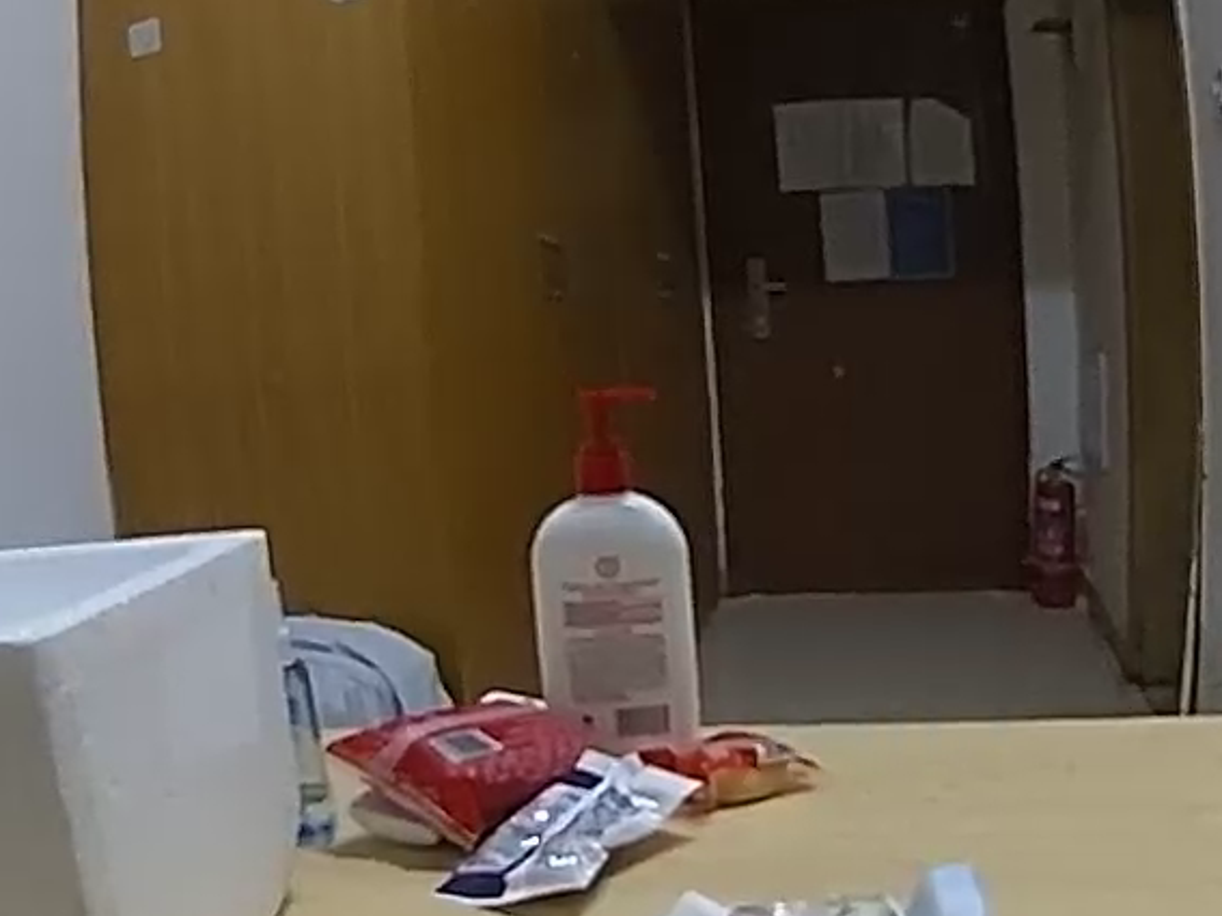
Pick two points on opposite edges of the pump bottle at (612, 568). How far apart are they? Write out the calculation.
True size ≈ 8.3 cm
Endpoints: (529, 575), (690, 563)
Apparent size = √((690 − 529)² + (575 − 563)²) = 161 px
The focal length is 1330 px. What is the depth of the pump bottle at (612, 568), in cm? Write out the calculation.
Distance = focal length × true size ÷ apparent size = 1330 × 8.3 ÷ 161 = 68.6 cm
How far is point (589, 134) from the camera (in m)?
2.853
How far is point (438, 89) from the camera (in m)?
1.923
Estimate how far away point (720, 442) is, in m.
4.420
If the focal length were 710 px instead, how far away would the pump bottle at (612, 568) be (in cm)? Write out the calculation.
Distance = focal length × true size ÷ apparent size = 710 × 8.3 ÷ 161 = 36.6 cm
